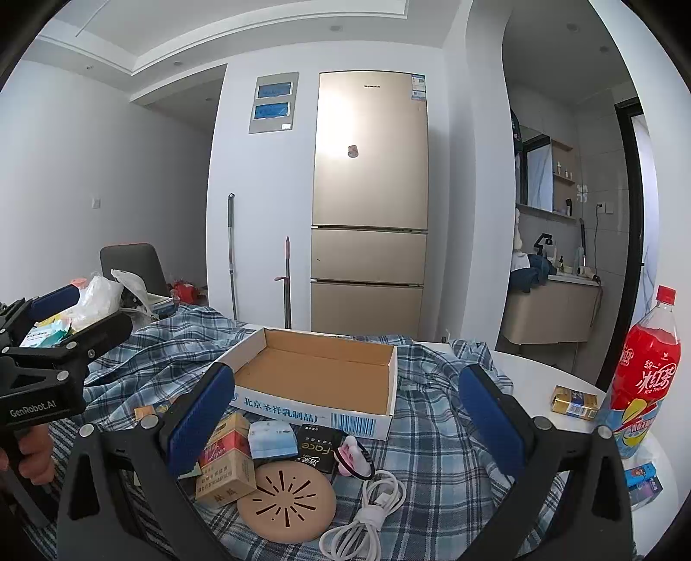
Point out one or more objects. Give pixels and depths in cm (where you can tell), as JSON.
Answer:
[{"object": "gold pack", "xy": [575, 401]}, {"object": "black pack", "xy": [318, 449], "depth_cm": 22.2}, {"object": "empty cardboard tray box", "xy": [320, 376], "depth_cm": 39.5}, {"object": "red drink bottle", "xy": [644, 376]}, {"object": "round pink disc", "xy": [287, 501], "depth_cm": 16.1}, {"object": "blue plaid cloth", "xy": [432, 449], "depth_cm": 24.3}]

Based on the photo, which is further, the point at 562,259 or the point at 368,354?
the point at 562,259

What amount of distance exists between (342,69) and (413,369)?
1972 mm

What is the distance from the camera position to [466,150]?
4.007 ft

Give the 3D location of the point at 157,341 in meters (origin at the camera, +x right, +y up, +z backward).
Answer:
(-0.345, -0.099, -0.394)

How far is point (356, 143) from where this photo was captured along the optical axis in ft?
3.54

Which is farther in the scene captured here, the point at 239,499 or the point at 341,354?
the point at 341,354

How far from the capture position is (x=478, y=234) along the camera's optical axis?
1182 mm

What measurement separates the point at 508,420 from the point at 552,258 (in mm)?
2064

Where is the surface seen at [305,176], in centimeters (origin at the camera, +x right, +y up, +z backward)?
(-25.5, 73.3, -161.8)

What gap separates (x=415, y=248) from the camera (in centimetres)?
115.3

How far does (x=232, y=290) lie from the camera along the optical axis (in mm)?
1831

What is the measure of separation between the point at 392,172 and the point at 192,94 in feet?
8.27

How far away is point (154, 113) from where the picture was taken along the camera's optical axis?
6.500ft

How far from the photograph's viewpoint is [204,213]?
3432 millimetres

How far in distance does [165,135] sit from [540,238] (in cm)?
393.7

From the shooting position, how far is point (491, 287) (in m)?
1.23

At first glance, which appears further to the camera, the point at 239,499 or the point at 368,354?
the point at 368,354
